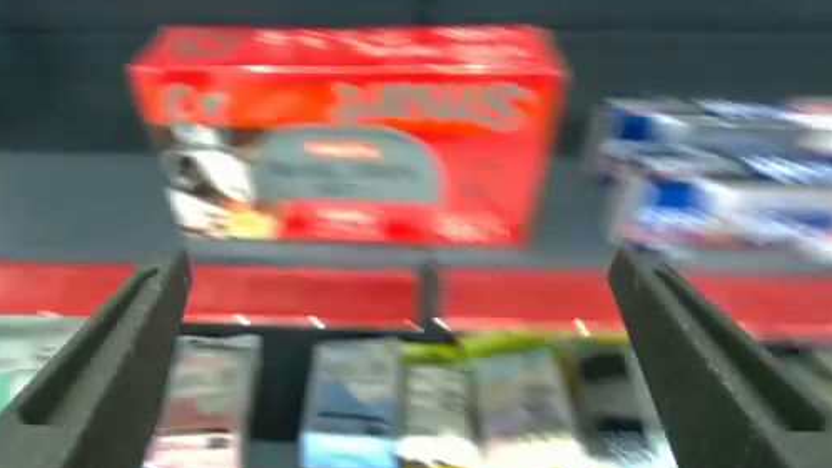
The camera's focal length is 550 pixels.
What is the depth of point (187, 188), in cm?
35.5
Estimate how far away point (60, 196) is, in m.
0.429
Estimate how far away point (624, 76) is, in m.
0.557
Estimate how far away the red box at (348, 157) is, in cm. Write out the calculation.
Real size ≈ 13.2 cm
Endpoints: (348, 31), (349, 240)
Size in the image = √((349 − 348)² + (240 − 31)²) = 209 px
Depth = focal length × real size / size in the image = 550 × 13.2 / 209 = 34.7 cm
